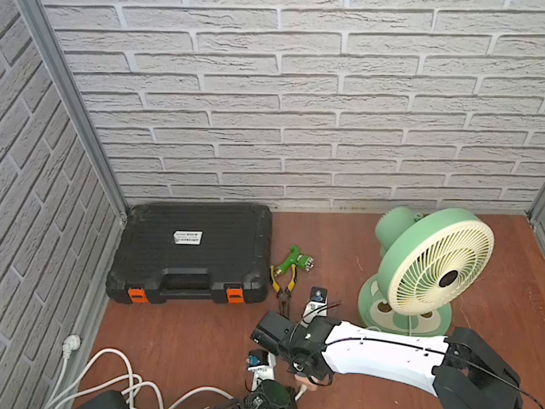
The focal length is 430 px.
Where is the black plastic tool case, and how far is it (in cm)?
(174, 252), 105.8 cm
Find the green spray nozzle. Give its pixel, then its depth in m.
(295, 256), 1.094 m
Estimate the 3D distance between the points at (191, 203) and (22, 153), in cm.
46.1
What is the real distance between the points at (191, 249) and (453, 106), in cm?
71.2
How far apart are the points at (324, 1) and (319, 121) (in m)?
0.27
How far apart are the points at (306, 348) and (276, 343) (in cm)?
8.2
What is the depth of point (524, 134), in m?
1.07
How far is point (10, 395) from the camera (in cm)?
81.0
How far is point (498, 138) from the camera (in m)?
1.09
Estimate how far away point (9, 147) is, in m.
0.80
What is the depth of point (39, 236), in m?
0.88
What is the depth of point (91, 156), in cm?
108.3
